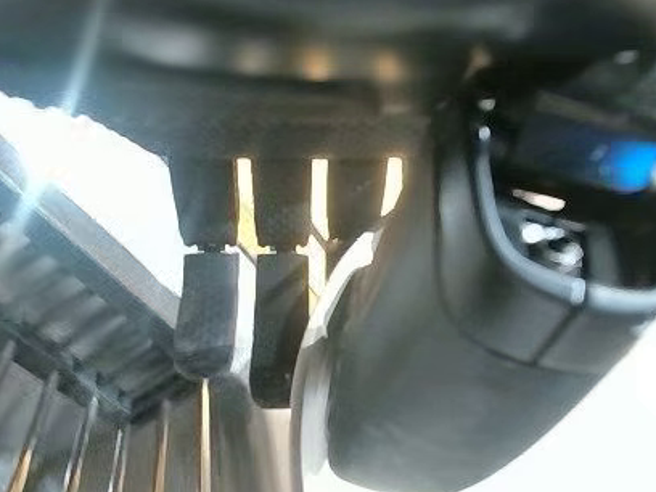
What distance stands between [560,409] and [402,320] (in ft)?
0.083

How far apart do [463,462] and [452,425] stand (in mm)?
12

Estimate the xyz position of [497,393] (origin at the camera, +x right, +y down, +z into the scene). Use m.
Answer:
(0.023, 0.020, 0.063)

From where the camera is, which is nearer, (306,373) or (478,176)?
(478,176)

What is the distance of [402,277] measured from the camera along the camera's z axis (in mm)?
63

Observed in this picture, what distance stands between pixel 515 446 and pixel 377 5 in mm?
64

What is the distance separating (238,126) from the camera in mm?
79

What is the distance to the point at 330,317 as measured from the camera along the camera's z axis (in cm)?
10.5

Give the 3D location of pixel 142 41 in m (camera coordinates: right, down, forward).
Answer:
(-0.021, -0.023, 0.059)

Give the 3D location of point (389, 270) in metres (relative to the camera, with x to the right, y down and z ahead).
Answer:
(0.009, 0.004, 0.067)

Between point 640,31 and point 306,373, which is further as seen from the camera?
point 306,373

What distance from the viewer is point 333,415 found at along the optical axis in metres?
0.097

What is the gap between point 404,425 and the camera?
0.254 feet

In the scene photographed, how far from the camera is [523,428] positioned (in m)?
0.069

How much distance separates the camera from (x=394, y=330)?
0.068 metres

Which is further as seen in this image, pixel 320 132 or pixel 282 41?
pixel 320 132

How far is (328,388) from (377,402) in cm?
2.2

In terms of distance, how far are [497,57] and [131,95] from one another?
0.047 meters

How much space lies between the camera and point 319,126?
78 millimetres

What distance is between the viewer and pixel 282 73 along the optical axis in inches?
2.48

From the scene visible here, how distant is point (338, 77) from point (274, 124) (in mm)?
19
